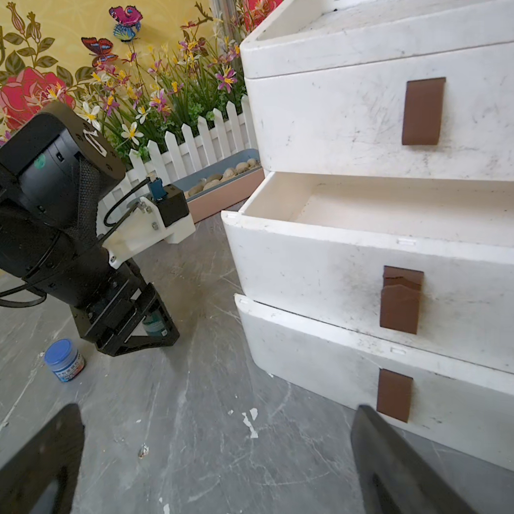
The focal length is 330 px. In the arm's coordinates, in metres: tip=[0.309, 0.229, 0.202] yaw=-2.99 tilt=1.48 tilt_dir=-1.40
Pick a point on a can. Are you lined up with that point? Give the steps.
Can: at (154, 326)
Going straight down, the gripper lands: below the image
Offset right in the image ≈ -0.100 m
Offset up in the image ≈ 0.201 m
Image right, in the arm's axes = (cos(yaw), sin(yaw)) = (cos(-2.99), sin(-2.99)) = (-0.989, -0.151)
Image up, in the arm's axes = (-sin(yaw), cos(yaw)) = (0.151, -0.989)
Move = offset right × image right + offset up × image up = -0.100 × (-0.989, -0.151) + 0.201 × (0.151, -0.989) = (0.129, -0.184) m
New position = tip + move = (0.309, 0.229) + (0.129, -0.184) = (0.438, 0.045) m
Length of the move = √(0.129² + (-0.184)²) = 0.225 m
Lined up (within 0.02 m)? 0.225 ≥ 0.02, so no
